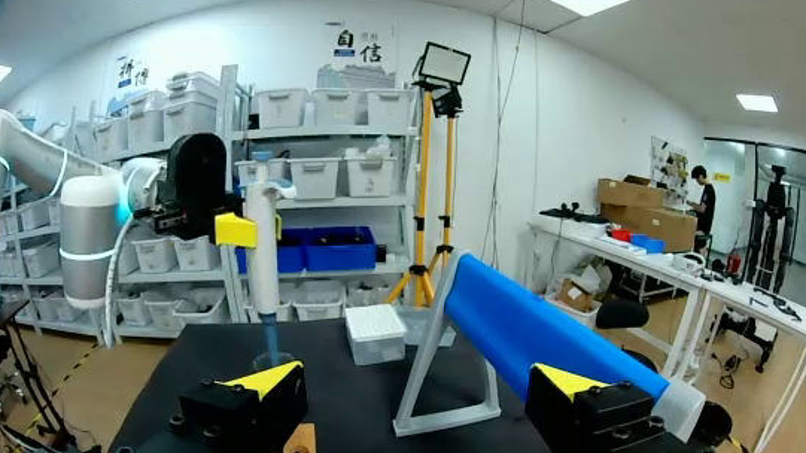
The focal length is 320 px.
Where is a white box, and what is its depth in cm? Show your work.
Position in the image: (374, 327)
Edge pixels: (349, 337), (405, 329)
Apparent size = sqrt((405 - 349)^2 + (337 - 329)^2) = 57 px
Actual size ≈ 10.6 cm
Distance from the camera = focal length * actual size / apparent size = 320 * 10.6 / 57 = 59.5 cm
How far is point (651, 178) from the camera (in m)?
3.164
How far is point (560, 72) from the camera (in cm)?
249.6
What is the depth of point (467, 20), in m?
2.132
